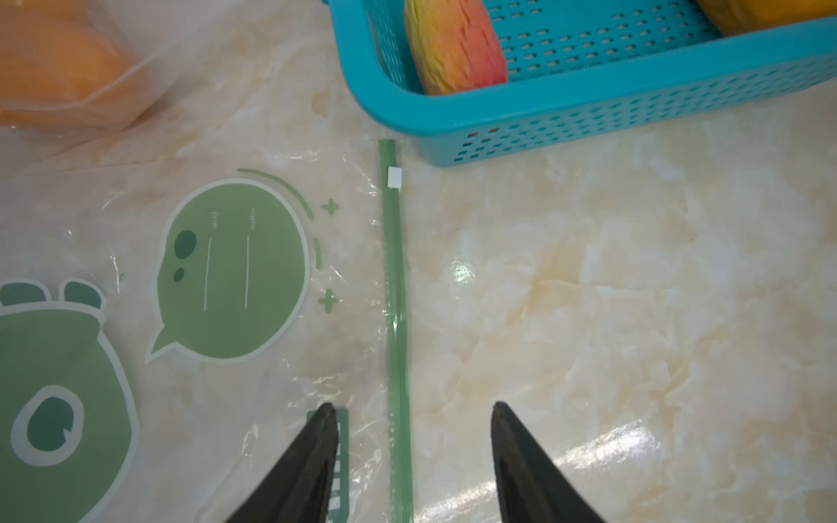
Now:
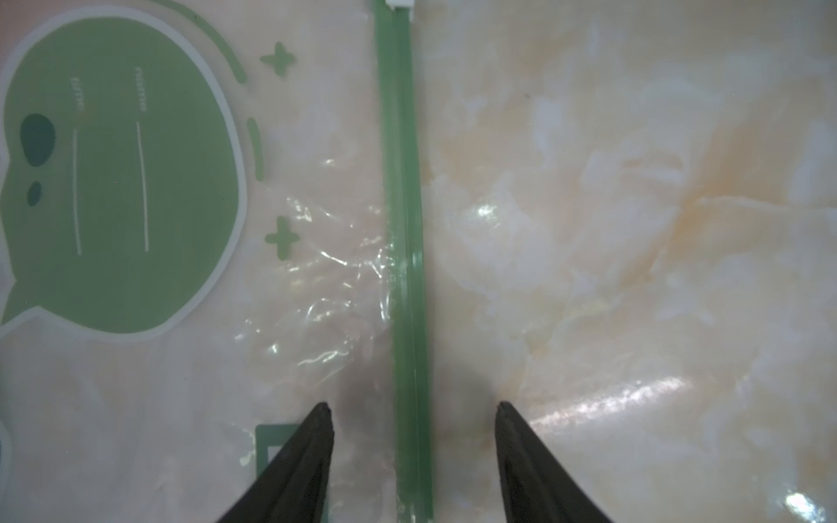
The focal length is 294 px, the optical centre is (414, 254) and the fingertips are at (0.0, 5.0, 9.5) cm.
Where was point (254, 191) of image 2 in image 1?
[313, 274]
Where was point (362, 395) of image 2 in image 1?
[371, 390]
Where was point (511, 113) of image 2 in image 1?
[449, 238]
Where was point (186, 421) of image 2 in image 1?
[261, 410]
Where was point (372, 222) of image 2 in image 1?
[378, 292]
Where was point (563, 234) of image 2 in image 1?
[476, 298]
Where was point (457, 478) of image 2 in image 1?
[424, 438]
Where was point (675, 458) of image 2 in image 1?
[539, 418]
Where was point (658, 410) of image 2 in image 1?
[529, 392]
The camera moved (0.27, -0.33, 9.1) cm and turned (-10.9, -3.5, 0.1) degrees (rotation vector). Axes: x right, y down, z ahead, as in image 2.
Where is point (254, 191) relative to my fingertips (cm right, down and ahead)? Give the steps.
Same point in image 1: (313, 274)
Lens distortion: small
Corrected for the turn = (313, 274) rotated by (10.9, 3.5, -0.1) degrees = (332, 218)
Disparity in x = 332 - 254 = 78 px
Pixels from centre = 332 - 414 = -82 px
Depth = (focal length · move right - pixels from centre · move ahead) / disparity = (294 · 0.27 - (-82) · 9.1) / 78 = (79.38 - (-746.2)) / 78 = 825.58 / 78 = 10.6 cm
Right of the camera ≈ -5.8 cm
Down from the camera ≈ -2.1 cm
From the fingertips = (right, down, depth) - fingertips = (-5.8, -2.1, 10.6) - (0.0, 5.0, 9.5) = (-5.8, -7.1, 1.1) cm
Between the fingers? no
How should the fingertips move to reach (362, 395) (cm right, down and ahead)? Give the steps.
Same point in image 1: (371, 390)
Lens distortion: small
Corrected for the turn = (371, 390) rotated by (10.9, 3.5, -0.1) degrees = (392, 326)
Disparity in y = 326 - 395 = -69 px
Pixels from centre = 326 - 254 = 72 px
Depth = (focal length · move down - pixels from centre · move ahead) / disparity = (294 · (-0.33) - 72 · 9.1) / (-69) = (-97.02 - 655.2) / (-69) = -752.22 / (-69) = 10.9 cm
Right of the camera ≈ -1.9 cm
Down from the camera ≈ 4.9 cm
From the fingertips = (right, down, depth) - fingertips = (-1.9, 4.9, 10.9) - (0.0, 5.0, 9.5) = (-1.9, -0.1, 1.4) cm
Between the fingers? maybe
